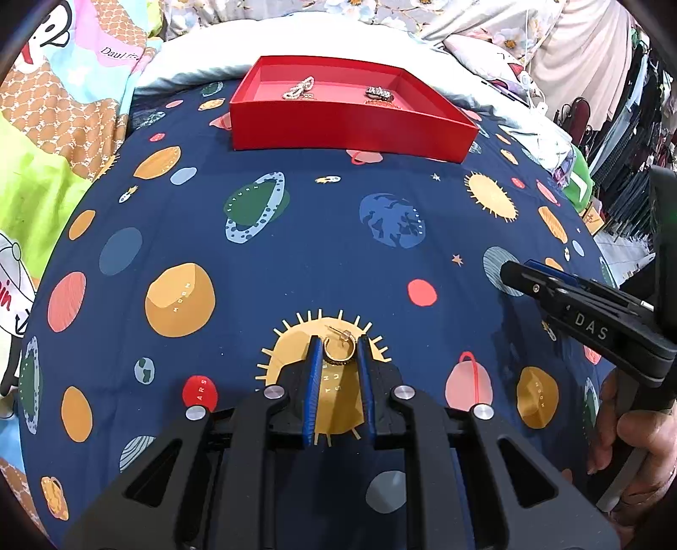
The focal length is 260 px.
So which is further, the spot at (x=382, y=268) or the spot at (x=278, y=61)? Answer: The spot at (x=278, y=61)
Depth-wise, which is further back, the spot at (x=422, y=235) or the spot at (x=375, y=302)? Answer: The spot at (x=422, y=235)
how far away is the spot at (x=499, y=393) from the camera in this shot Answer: About 12.7 cm
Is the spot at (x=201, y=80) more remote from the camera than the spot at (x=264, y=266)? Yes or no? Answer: Yes
